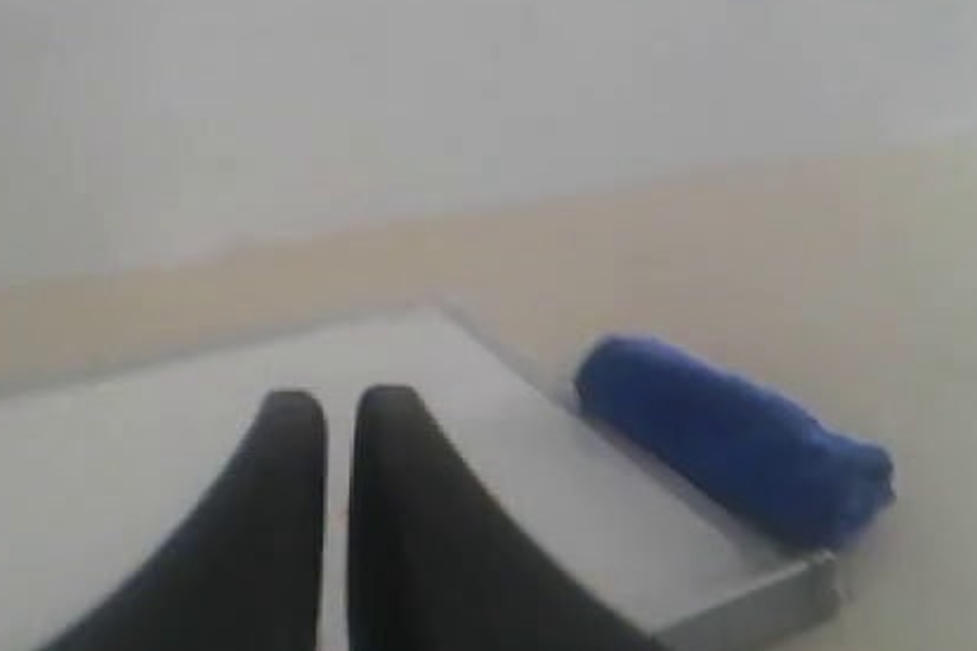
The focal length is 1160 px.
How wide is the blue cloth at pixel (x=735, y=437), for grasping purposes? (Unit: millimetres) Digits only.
62

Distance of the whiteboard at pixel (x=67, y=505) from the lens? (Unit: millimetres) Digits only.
543

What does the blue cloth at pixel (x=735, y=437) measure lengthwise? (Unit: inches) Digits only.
6.5

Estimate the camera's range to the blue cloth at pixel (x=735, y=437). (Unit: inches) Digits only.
22.6

